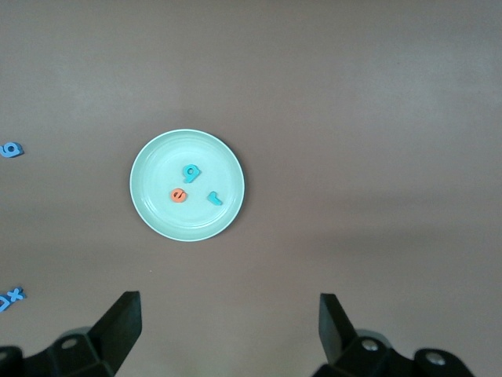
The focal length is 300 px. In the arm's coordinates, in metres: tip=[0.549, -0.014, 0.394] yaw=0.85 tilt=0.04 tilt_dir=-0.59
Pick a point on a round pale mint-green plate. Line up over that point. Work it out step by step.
Round pale mint-green plate: pixel (196, 219)
Going straight down, the gripper lands at: (243, 190)
Gap right in the image ≈ -0.088 m
Gap up in the image ≈ -0.055 m
Image right, in the arm's axes = (cos(yaw), sin(yaw)) = (cos(0.85), sin(0.85)) = (0.660, 0.751)
Image up, in the arm's axes = (-sin(yaw), cos(yaw)) = (-0.751, 0.660)
Move = gap right × image right + gap up × image up = -0.088 × (0.660, 0.751) + (-0.055) × (-0.751, 0.660) = (-0.017, -0.102) m
New position = tip + move = (0.549, -0.014) + (-0.017, -0.102) = (0.532, -0.116) m
Distance to move = √((-0.017)² + (-0.102)²) = 0.103 m
Lined up already (within 0.02 m)? 0.103 ≥ 0.02, so no
